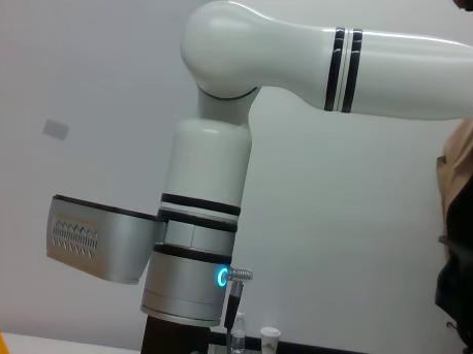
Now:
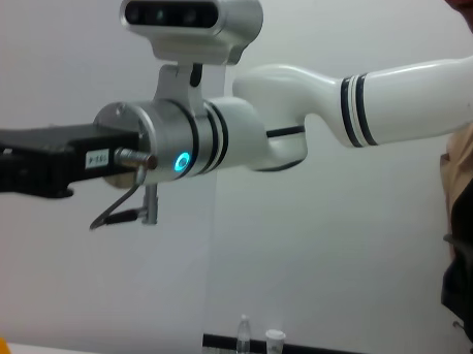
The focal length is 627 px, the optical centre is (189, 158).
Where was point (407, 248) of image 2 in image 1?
[402, 248]
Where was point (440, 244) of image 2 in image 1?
[435, 245]
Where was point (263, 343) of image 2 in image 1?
[258, 340]
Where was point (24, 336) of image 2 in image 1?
[19, 327]
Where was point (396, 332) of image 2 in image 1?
[390, 332]
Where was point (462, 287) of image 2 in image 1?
[455, 288]
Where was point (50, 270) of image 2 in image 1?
[45, 263]
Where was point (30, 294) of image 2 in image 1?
[25, 285]
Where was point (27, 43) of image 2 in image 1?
[26, 40]
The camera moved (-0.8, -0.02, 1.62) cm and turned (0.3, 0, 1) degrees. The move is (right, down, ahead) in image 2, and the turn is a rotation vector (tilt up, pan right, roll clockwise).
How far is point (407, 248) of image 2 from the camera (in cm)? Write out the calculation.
Match in image 1: (402, 248)
Lens distortion: small
Without the rotation = (402, 248) rotated by (-0.3, 0, -1) degrees = (404, 248)
Disparity in x = 404 − 407 = -3 px, too small to triangulate
Depth by eye ≈ 257.1 cm
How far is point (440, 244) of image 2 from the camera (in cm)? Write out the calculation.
Match in image 1: (435, 245)
Lens distortion: small
Without the rotation = (435, 245) rotated by (-0.3, 0, -1) degrees = (437, 244)
Disparity in x = 437 − 440 = -3 px, too small to triangulate
Depth by eye ≈ 255.9 cm
